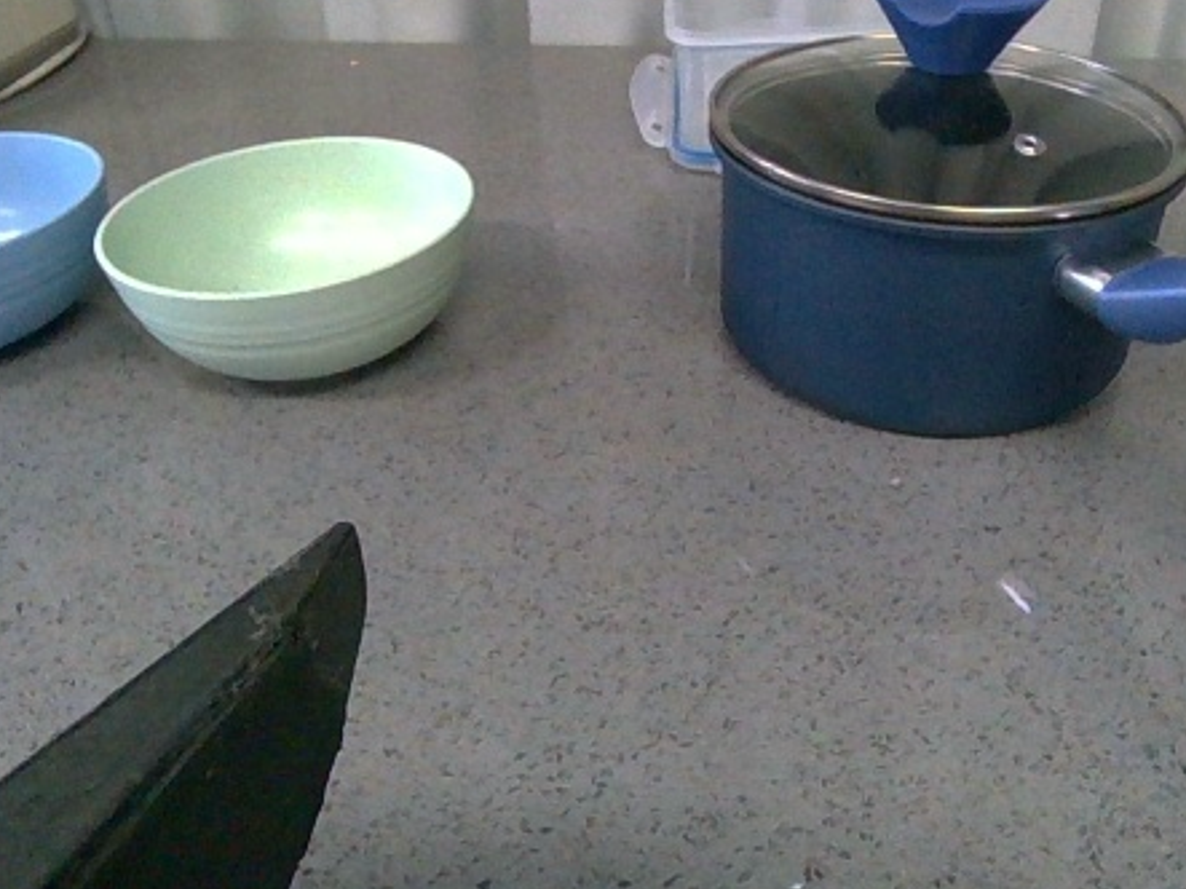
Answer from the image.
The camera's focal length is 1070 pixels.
What's the minimum gripper opening that fits around the green bowl in millimetres?
124 mm

The green bowl — depth in millimetres?
444 mm

